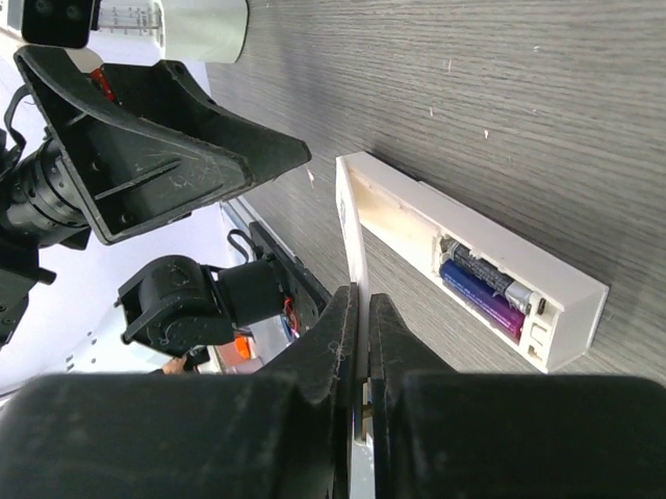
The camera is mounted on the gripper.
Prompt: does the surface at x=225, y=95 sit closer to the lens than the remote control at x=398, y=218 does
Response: No

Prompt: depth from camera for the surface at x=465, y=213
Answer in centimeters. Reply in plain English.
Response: Approximately 17.9 cm.

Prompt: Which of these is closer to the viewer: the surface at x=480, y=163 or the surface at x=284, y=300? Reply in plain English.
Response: Pretty sure it's the surface at x=480, y=163.

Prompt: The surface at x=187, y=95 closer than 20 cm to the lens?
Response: No

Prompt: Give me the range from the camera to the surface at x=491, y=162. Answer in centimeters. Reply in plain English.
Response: Maybe 16.9 cm.

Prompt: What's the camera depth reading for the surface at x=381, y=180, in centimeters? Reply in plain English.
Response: Depth: 20.7 cm.

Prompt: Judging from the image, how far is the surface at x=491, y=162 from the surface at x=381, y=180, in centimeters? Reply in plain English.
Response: Best guess: 5.5 cm.

